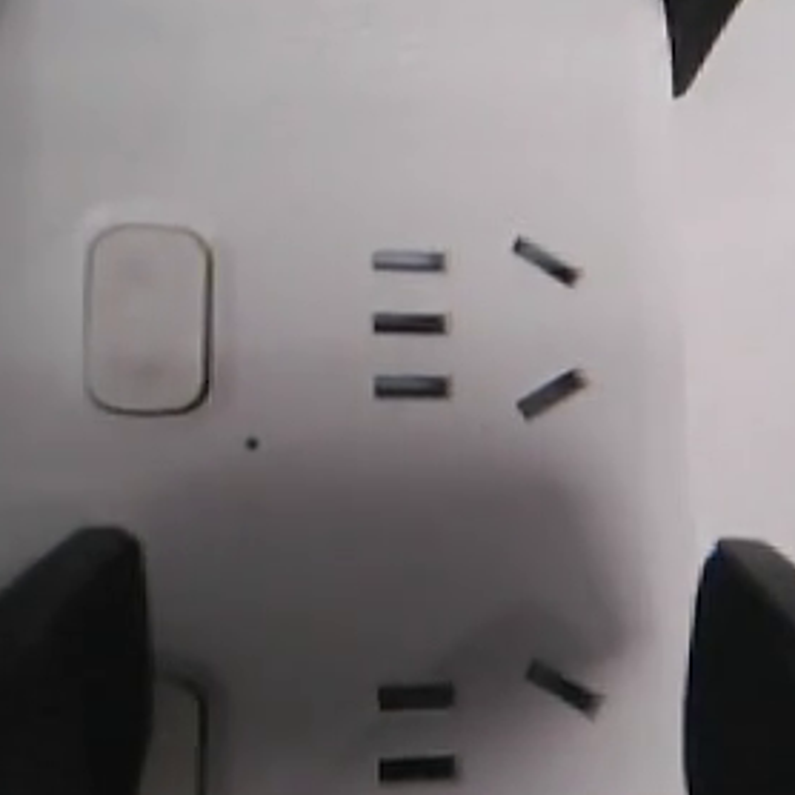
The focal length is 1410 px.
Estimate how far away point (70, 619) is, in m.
0.10
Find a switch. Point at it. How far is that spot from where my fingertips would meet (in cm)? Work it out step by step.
Where the fingertips would meet: at (418, 719), depth ≈ 12.0 cm
Switch: at (147, 273), depth ≈ 13.1 cm
Ahead = object depth - fingertip depth = 13.1 - 12.0 = 1.1 cm
Right of the fingertips ≈ -2.5 cm
Down from the fingertips ≈ -3.8 cm
Total distance = sqrt(ahead^2 + right^2 + down^2) = sqrt(1.1^2 + (-2.5)^2 + (-3.8)^2) = 4.7 cm
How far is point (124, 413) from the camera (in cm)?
12.9
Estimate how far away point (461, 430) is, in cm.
13.6
